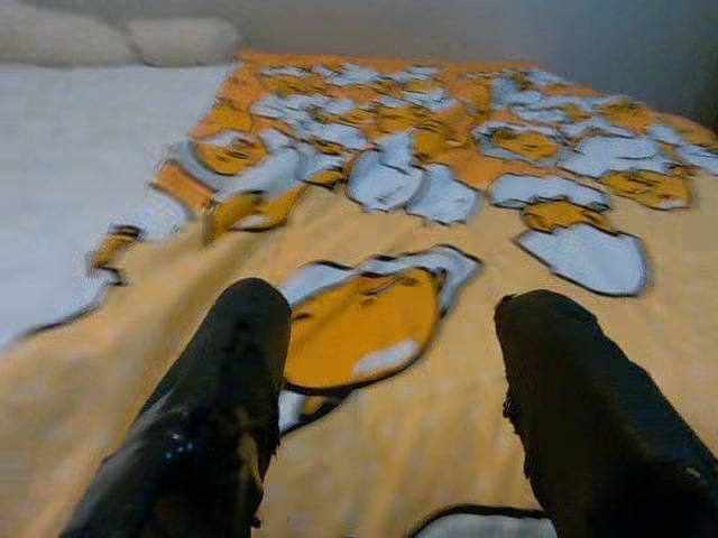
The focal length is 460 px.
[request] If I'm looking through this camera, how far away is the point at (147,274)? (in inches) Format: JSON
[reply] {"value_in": 14.6}
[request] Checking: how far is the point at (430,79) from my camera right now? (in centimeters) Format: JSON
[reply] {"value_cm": 107.0}
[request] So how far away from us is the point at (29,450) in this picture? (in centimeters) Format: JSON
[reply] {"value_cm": 27.7}
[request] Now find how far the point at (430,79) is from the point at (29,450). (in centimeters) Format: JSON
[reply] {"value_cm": 103.5}
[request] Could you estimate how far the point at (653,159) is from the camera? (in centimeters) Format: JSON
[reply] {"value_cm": 65.9}
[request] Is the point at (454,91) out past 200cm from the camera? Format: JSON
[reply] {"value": false}
